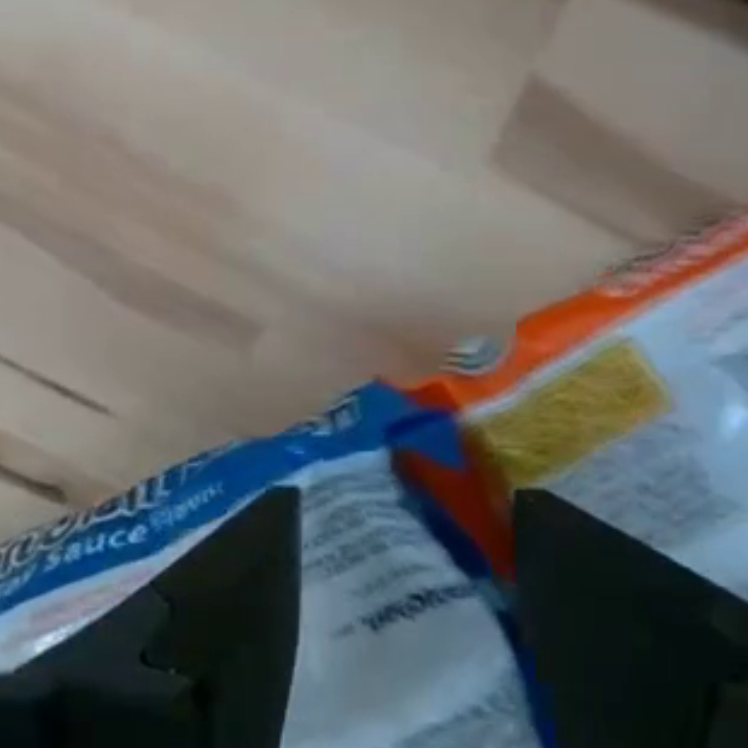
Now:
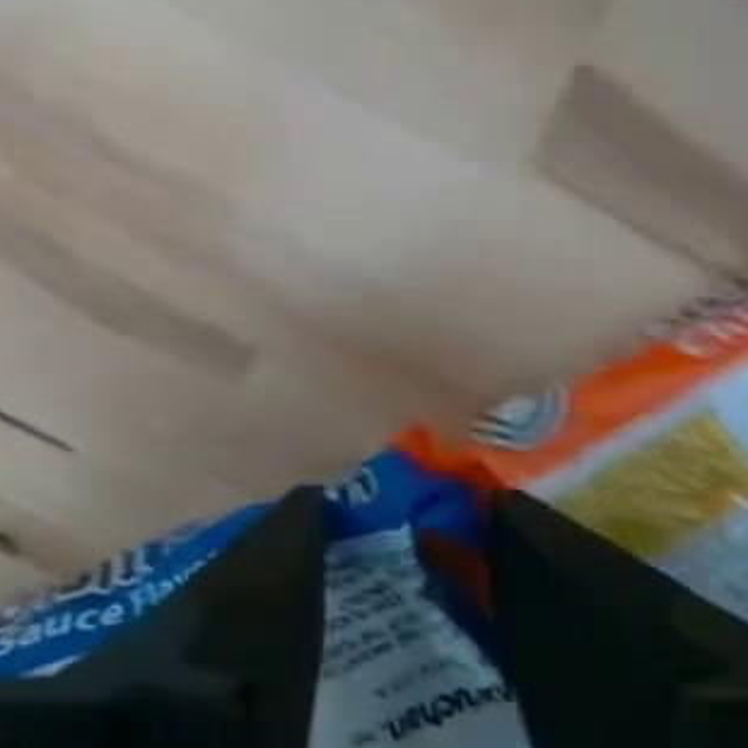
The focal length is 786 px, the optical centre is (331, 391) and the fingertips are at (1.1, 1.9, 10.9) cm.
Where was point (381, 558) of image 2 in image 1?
[361, 476]
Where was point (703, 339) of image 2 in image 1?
[624, 283]
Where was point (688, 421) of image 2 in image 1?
[609, 349]
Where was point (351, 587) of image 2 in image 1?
[330, 506]
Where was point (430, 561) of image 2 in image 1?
[407, 476]
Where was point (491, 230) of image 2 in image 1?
[454, 217]
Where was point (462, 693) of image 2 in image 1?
[432, 593]
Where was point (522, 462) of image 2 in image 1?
[476, 385]
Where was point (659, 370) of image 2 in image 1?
[588, 309]
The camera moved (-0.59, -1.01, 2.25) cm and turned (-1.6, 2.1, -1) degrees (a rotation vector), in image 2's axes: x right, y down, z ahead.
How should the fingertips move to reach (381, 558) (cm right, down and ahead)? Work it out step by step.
Same point in image 1: (361, 476)
Lens distortion: small
Without the rotation = (361, 476) rotated by (1.6, -2.1, 1) degrees = (331, 454)
Disparity in y = 454 - 558 = -104 px
Pixels from centre = 454 - 391 = 63 px
Depth = (focal length * move down - pixels from centre * move ahead) / disparity = (786 * (-1.01) - 63 * 2.25) / (-104) = (-793.86 - 141.75) / (-104) = -935.61 / (-104) = 9.0 cm
Right of the camera = (x - centre x) * depth / focal length = (381 - 331) * 9.0 / 786 = 0.6 cm
Down from the camera = (y - centre y) * depth / focal length = (558 - 391) * 9.0 / 786 = 1.9 cm
Offset = (right, down, depth) - fingertips = (0.6, 1.9, 9.0) - (1.1, 1.9, 10.9) = (-0.5, 0.0, -1.9) cm
Between the fingers? yes
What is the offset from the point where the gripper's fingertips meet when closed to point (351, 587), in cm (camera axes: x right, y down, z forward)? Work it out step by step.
Same point in image 1: (330, 506)
Lens distortion: small
Without the rotation = (330, 506) rotated by (1.6, -2.1, 1) degrees = (299, 483)
Disparity in y = 483 - 587 = -104 px
Pixels from centre = 483 - 391 = 92 px
Depth = (focal length * move down - pixels from centre * move ahead) / disparity = (786 * (-1.01) - 92 * 2.25) / (-104) = (-793.86 - 207) / (-104) = -1000.86 / (-104) = 9.6 cm
Right of the camera = (x - centre x) * depth / focal length = (351 - 331) * 9.6 / 786 = 0.2 cm
Down from the camera = (y - centre y) * depth / focal length = (587 - 391) * 9.6 / 786 = 2.4 cm
Offset = (right, down, depth) - fingertips = (0.2, 2.4, 9.6) - (1.1, 1.9, 10.9) = (-0.9, 0.5, -1.3) cm
Between the fingers? yes
